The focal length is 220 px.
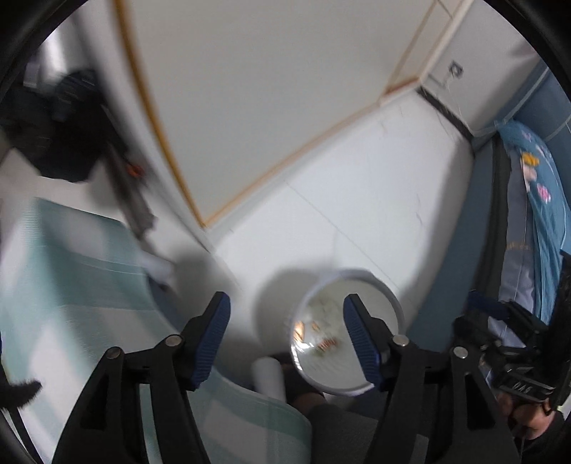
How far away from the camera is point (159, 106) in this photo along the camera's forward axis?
0.16m

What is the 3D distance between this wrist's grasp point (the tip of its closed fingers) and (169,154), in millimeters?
223

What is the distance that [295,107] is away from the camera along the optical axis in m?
0.35

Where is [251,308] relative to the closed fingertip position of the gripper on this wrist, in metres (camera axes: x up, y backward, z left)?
(-0.127, -0.396, 0.084)

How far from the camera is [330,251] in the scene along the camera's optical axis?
1.963 feet

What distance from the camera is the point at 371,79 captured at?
473mm

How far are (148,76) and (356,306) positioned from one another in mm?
234

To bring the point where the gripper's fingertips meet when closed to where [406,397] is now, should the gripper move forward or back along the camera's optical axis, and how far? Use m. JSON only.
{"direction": "back", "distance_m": 0.085}

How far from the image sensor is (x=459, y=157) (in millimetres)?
874

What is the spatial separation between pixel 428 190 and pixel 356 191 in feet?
1.17

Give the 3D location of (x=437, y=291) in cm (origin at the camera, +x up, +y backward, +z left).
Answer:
(-14.3, -53.0, -45.1)

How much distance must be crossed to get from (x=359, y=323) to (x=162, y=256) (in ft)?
1.88

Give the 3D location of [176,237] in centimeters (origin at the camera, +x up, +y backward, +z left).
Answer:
(1.5, -55.2, 29.9)

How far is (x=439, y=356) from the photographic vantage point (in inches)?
2.47

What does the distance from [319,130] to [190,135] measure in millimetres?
402

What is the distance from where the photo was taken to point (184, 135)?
8.71 inches

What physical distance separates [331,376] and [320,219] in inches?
16.63

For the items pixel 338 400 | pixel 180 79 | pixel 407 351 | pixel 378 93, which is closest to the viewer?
pixel 407 351

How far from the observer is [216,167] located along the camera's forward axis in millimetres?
331

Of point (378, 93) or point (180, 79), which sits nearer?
point (180, 79)

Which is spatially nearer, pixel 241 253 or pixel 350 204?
pixel 241 253

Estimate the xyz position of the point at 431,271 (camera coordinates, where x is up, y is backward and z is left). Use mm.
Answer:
(-96, -625, -495)

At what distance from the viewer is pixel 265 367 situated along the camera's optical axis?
358mm

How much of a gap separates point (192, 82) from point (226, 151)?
0.500 ft

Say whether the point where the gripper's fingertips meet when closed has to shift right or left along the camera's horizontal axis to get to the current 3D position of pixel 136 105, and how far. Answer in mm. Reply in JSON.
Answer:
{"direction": "left", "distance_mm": 139}

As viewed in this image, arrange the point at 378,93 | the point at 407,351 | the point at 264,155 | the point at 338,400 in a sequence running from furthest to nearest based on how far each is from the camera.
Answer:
1. the point at 378,93
2. the point at 338,400
3. the point at 264,155
4. the point at 407,351

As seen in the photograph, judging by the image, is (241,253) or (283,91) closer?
(283,91)
